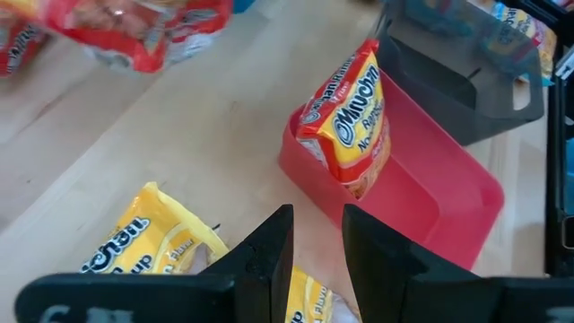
Give the fingertip-relative position of the red Maruchan packet seen at 342,134, gripper frame. Answer in cm. Tell me briefly. -> Go 2.7 cm right, 0.5 cm up and 10.4 cm forward.
Which direction, left or right, aligns the end effector with the red tray seen at 435,196? Tell me briefly. -> Right, that's it.
How far ahead along the tool axis is the red tray seen at 435,196 from the TCP? Answer in cm. Tell me briefly. -> 19.6 cm or so.
